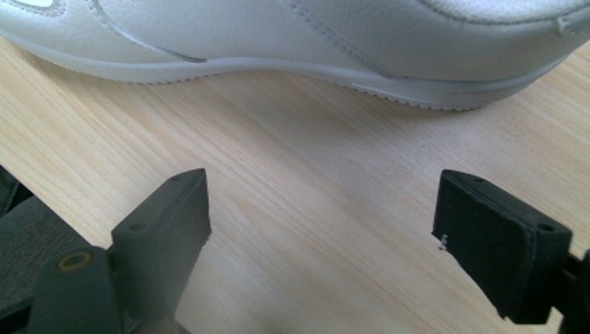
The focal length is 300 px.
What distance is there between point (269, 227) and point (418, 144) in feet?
0.285

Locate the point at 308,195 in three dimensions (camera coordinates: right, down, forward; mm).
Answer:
(7, 15, 156)

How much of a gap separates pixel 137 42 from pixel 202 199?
70 millimetres

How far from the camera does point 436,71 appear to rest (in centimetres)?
10.0

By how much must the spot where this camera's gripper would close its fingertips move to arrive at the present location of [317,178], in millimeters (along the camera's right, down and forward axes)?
(3, 0, 44)

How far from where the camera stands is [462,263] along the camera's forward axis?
0.087 metres

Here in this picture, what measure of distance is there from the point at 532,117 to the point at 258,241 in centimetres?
15.0

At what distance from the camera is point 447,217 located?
9.2 centimetres

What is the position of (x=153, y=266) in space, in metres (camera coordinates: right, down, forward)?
(-0.031, 0.022, 0.066)

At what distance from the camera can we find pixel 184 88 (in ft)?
0.544

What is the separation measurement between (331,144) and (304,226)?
45mm

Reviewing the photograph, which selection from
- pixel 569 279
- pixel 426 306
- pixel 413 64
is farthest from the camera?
pixel 426 306

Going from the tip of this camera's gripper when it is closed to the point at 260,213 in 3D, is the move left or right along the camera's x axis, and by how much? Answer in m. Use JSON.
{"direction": "left", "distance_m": 0.026}

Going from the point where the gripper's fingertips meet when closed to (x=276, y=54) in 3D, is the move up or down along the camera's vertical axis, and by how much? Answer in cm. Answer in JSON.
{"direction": "up", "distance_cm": 4.7}

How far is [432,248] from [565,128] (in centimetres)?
8.7

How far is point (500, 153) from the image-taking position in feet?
0.487

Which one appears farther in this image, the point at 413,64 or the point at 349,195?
the point at 349,195

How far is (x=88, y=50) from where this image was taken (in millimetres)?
130

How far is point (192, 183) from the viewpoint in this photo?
90 millimetres

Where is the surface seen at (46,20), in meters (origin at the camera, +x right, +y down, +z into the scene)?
(-0.096, -0.057, 0.117)

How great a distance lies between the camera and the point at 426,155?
15.2 centimetres

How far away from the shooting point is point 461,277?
0.482ft

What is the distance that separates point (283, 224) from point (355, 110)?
70 millimetres

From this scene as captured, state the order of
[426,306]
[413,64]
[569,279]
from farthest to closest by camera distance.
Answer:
1. [426,306]
2. [413,64]
3. [569,279]

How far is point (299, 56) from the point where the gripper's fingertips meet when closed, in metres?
0.046

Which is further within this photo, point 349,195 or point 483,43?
point 349,195

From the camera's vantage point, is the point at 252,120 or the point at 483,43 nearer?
the point at 483,43
